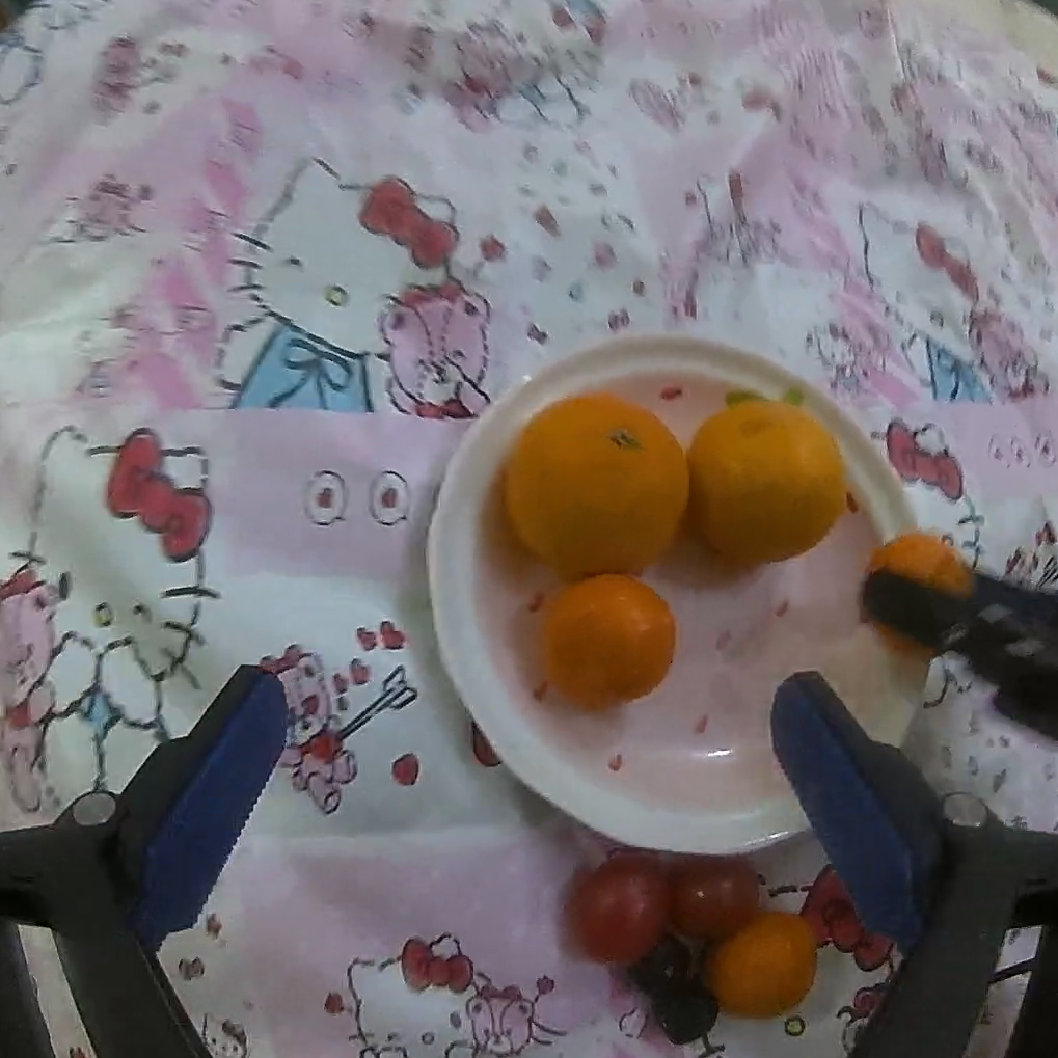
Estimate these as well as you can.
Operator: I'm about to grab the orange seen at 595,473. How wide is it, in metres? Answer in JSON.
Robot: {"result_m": 0.061}
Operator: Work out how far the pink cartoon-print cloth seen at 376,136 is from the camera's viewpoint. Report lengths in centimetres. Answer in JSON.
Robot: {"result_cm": 27.4}
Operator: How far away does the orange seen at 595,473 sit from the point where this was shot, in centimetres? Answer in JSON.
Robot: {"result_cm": 19.5}
